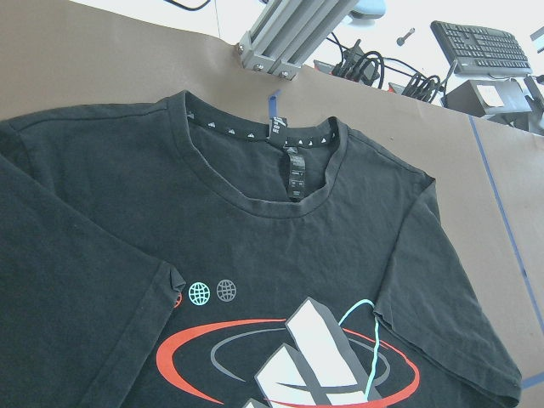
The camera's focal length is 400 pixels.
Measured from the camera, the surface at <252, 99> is 16.3 in away.
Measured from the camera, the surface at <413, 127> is 21.8 in away.
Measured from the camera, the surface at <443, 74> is 34.7 in away.
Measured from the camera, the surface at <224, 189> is 13.8 in away.
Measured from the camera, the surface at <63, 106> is 12.2 in away.
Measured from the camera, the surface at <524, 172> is 27.0 in away.
